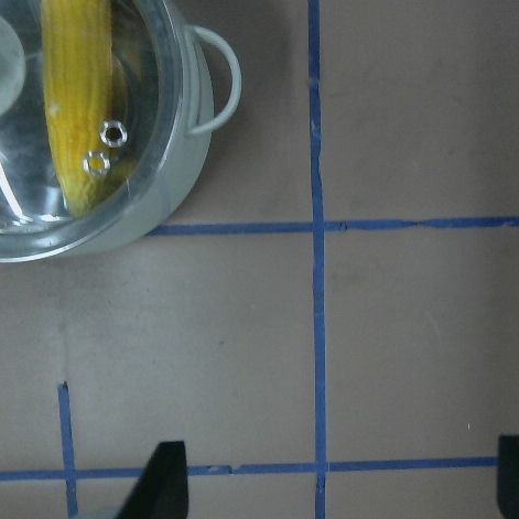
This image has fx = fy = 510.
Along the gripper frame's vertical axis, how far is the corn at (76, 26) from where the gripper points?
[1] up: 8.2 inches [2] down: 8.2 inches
1

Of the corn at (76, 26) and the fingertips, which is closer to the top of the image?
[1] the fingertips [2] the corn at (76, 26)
2

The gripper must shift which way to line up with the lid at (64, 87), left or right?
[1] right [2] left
2

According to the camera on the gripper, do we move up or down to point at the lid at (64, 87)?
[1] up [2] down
1

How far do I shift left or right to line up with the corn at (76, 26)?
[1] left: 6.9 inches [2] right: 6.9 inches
1

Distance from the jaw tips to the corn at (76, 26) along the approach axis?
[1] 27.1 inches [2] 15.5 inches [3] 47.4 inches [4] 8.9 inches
4

